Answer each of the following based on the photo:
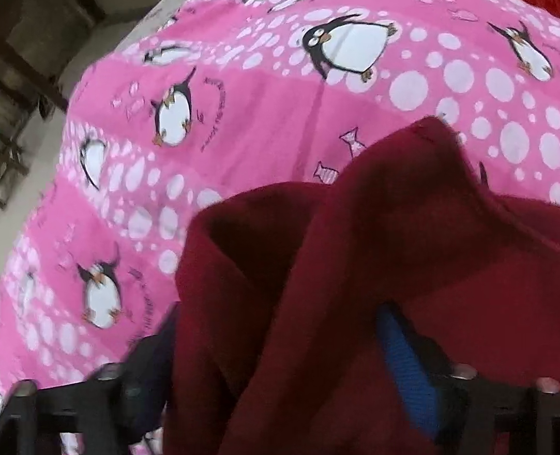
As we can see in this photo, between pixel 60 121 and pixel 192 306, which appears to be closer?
pixel 192 306

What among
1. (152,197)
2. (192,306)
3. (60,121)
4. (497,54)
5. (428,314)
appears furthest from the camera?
(60,121)

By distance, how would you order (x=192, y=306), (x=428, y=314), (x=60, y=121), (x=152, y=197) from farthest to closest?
1. (x=60, y=121)
2. (x=152, y=197)
3. (x=428, y=314)
4. (x=192, y=306)

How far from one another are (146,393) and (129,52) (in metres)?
0.327

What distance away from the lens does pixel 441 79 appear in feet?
0.452

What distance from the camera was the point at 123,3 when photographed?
1414 mm

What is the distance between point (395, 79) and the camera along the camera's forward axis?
0.475 feet

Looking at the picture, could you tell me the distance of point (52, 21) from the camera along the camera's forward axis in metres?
1.325

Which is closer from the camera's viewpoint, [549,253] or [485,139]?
[549,253]

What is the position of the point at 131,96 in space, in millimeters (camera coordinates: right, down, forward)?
(-118, -104, 219)

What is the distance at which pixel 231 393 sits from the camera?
89mm

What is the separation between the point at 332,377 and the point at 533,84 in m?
0.190

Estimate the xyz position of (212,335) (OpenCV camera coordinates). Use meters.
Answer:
(-0.020, 0.031, 0.087)

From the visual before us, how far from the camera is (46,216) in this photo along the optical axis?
0.856 ft

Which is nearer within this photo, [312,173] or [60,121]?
[312,173]

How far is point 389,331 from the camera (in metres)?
0.097

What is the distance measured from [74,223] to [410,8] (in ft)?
0.967

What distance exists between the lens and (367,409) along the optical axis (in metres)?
0.102

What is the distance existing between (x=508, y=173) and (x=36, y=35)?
2.313 meters

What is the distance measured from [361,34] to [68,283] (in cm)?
26.1

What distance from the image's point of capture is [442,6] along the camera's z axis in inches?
5.82

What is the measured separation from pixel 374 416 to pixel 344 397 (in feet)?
0.050

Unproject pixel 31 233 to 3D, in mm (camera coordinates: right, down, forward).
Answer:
(-265, 7, 264)
